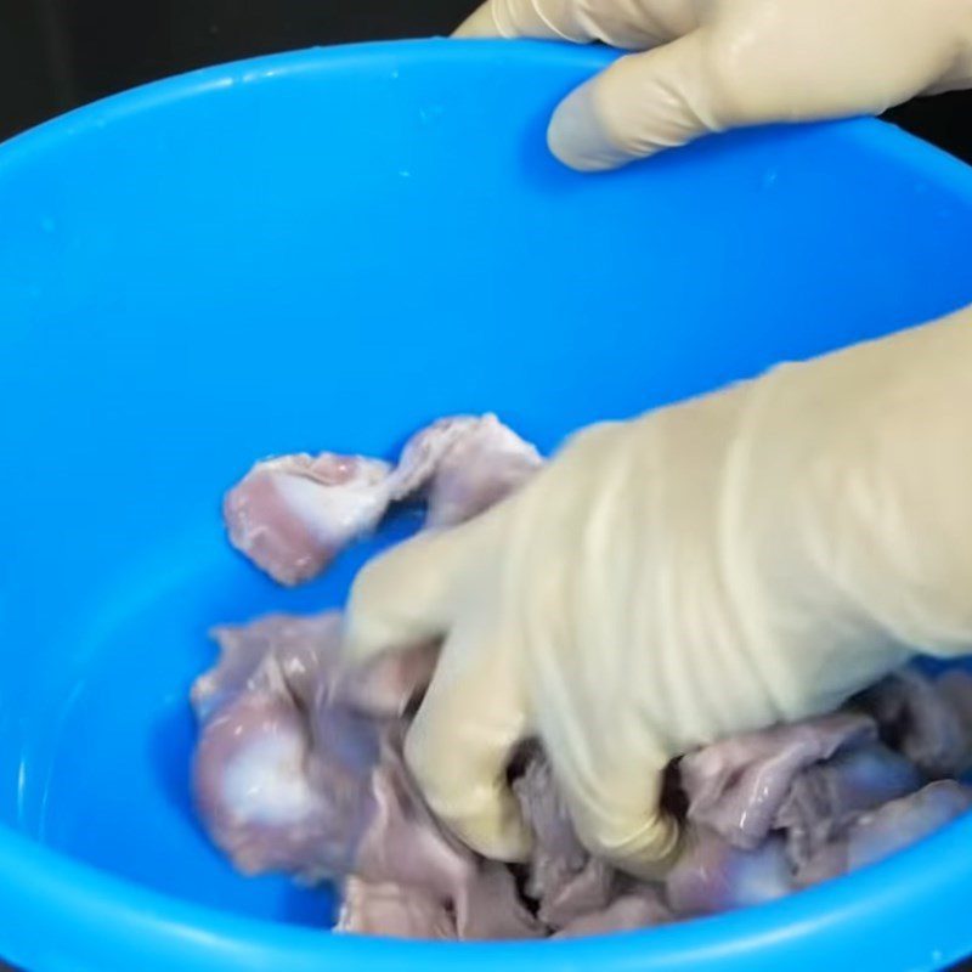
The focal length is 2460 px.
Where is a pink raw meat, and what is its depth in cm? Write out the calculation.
Location: (366, 489)
Edge pixels: (227, 532), (531, 447)
Size in the image = sqrt((531 - 227)^2 + (532 - 447)^2) = 316 px
Actual size: about 7.8 cm
Depth = focal length * actual size / size in the image = 2460 * 7.8 / 316 = 60.7 cm
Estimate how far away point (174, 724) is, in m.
0.59
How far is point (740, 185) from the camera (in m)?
0.56
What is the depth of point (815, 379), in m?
0.45
